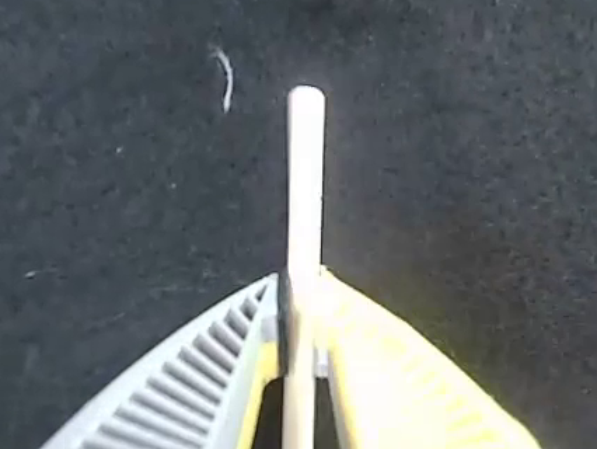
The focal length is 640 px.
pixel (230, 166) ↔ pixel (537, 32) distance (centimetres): 6
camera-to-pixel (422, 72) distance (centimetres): 12
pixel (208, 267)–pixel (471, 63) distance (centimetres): 6
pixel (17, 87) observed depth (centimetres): 12
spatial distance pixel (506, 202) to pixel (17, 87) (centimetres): 9
